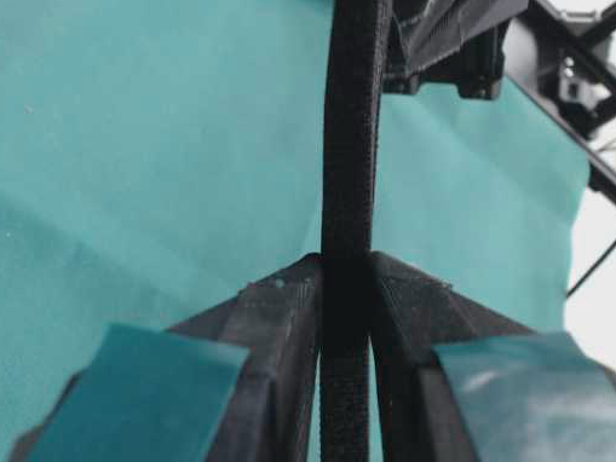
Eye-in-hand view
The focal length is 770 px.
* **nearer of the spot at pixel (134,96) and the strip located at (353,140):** The strip located at (353,140)
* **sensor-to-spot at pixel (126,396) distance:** 75 mm
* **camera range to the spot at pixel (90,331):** 330 mm
